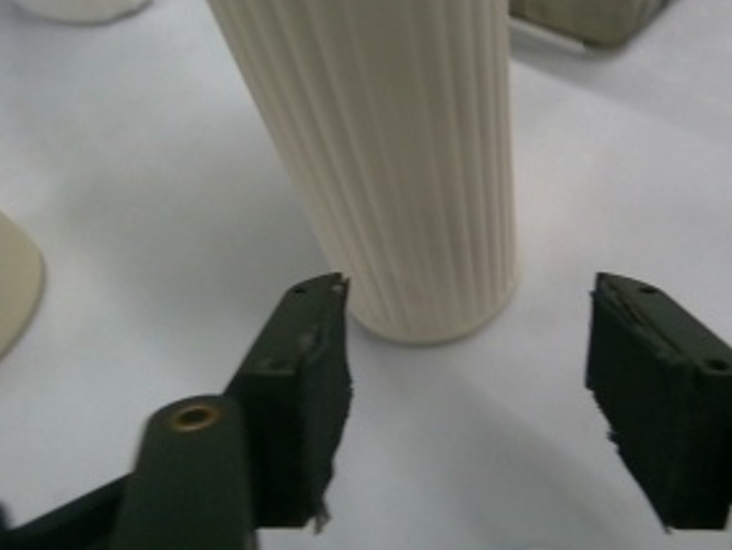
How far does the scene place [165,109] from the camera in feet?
0.835

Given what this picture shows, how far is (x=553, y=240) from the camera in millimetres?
172

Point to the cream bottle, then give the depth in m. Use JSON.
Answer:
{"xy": [383, 142], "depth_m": 0.109}

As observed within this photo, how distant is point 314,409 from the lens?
0.249 feet

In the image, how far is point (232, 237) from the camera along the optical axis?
202 mm

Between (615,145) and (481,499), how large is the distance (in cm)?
12.8

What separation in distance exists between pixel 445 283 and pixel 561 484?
0.187ft

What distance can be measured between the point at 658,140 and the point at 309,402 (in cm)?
16.7

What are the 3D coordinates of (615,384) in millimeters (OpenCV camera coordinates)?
(40, 17, 85)

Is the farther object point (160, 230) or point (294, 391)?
point (160, 230)

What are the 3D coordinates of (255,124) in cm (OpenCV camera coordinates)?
(-4.4, -6.1, 23.5)

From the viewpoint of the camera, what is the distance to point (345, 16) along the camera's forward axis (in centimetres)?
8.5

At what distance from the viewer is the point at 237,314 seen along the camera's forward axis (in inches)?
7.22

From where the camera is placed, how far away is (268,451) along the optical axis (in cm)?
7.4

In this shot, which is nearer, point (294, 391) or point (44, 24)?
point (294, 391)

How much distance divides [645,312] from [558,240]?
9.3 centimetres

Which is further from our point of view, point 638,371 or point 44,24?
point 44,24

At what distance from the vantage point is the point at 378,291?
0.465 feet
